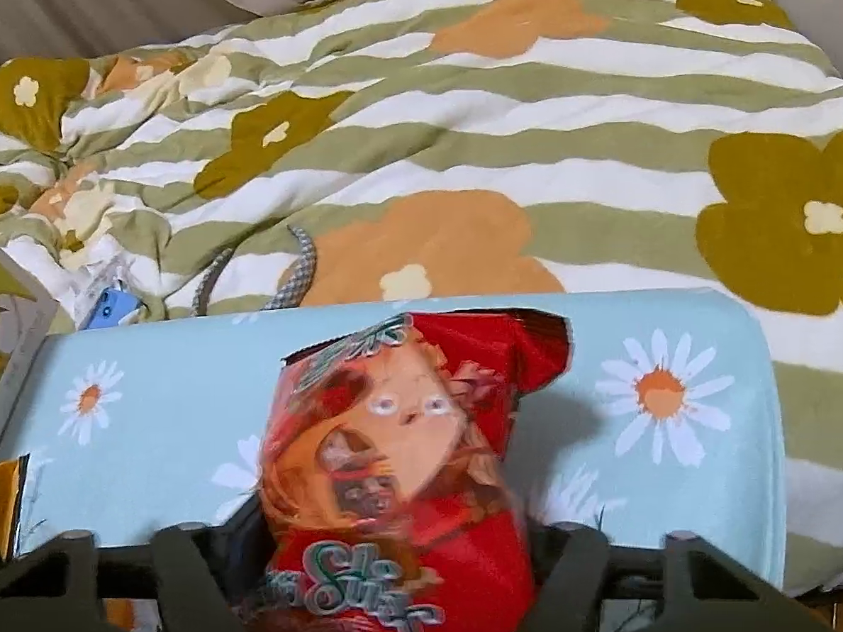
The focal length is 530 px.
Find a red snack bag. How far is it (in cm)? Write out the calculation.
Position in the image: (410, 452)
Edge pixels: (259, 467), (505, 484)
Span in pixels = sqrt((505 - 259)^2 + (484 - 467)^2) = 247 px
Real span: about 5.3 cm
Distance from the camera = focal length * real span / span in pixels = 530 * 5.3 / 247 = 11.4 cm
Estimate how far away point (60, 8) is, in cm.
103.7
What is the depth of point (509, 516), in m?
0.101
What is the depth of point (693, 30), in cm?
52.5
